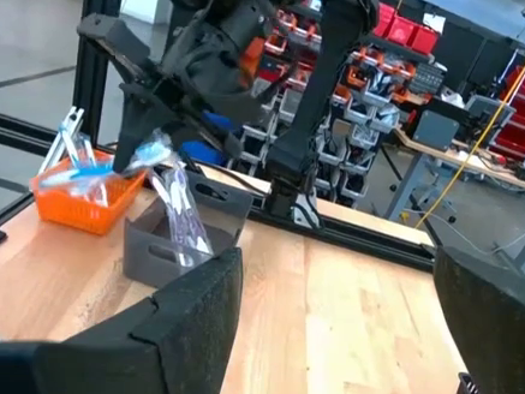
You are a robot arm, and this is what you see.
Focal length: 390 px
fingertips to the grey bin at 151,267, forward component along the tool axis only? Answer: 12.8in along the approach axis.
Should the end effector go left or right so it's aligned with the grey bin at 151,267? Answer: Pretty sure it's left.
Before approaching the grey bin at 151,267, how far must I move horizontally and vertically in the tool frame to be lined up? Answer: You'd move 7.8in to the left and 7.7in down.
